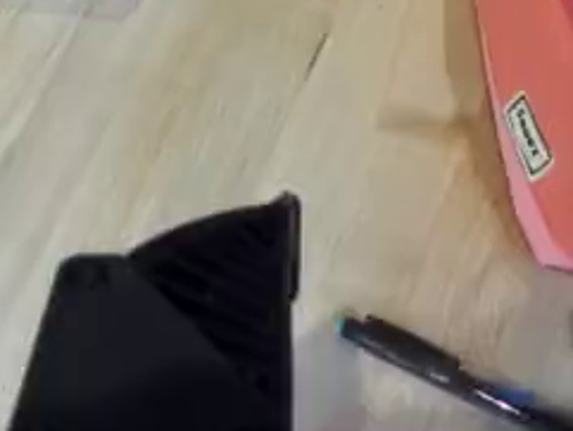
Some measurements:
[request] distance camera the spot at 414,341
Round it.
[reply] Depth: 40 cm.
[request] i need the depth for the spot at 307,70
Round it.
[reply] Close to 45 cm.
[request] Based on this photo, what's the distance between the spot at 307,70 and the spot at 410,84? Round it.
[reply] Roughly 5 cm.
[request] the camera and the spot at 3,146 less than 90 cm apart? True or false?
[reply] True
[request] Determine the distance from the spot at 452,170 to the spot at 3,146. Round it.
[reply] Estimated: 24 cm.
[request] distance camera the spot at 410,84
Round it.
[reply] Roughly 44 cm from the viewpoint.
